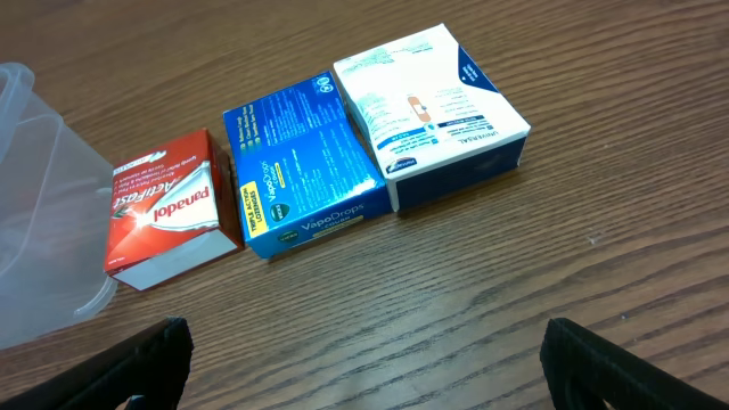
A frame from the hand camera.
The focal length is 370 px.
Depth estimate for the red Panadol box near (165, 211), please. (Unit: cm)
22.1cm
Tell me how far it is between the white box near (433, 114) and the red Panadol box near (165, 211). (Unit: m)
0.167m
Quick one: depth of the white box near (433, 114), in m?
0.204m
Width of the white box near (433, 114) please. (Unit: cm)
7.8cm
